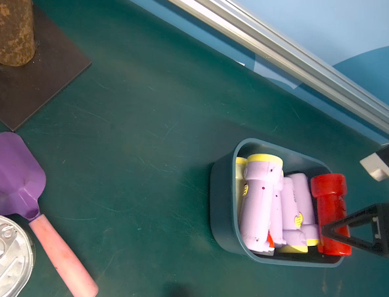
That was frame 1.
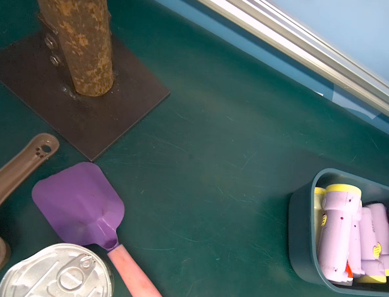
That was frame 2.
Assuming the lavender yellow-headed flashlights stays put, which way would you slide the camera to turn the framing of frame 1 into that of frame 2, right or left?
Left.

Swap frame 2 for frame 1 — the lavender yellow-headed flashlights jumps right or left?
Left.

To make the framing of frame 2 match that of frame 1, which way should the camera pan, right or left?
Right.

